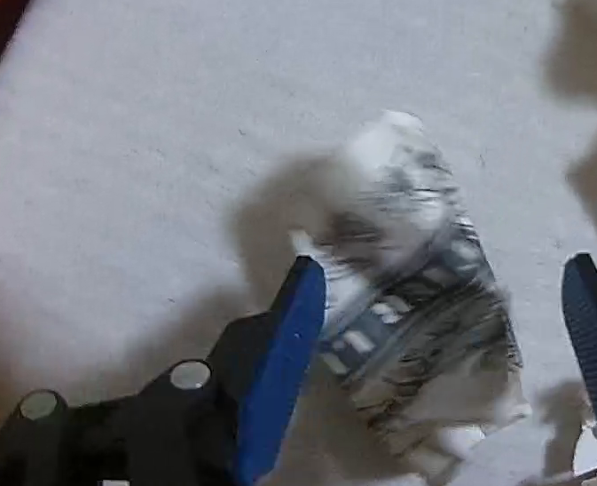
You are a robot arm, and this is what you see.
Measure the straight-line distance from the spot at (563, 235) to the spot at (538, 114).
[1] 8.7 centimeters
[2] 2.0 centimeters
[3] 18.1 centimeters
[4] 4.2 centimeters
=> 4
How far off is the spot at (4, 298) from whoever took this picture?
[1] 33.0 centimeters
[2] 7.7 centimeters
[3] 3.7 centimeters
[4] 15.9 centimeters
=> 4
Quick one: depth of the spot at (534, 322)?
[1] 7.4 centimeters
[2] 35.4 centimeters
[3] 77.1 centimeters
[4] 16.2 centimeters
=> 4
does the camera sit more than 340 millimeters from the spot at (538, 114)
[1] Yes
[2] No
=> 2
